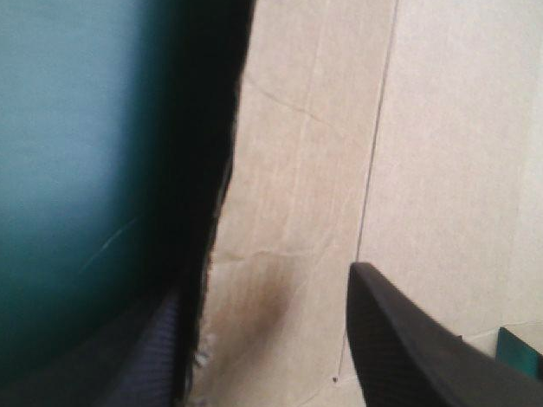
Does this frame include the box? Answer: yes
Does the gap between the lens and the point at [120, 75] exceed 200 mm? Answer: no
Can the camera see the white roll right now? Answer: no
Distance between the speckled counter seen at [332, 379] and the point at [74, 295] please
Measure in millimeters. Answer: I'd need a view that shows the speckled counter, and this one doesn't.
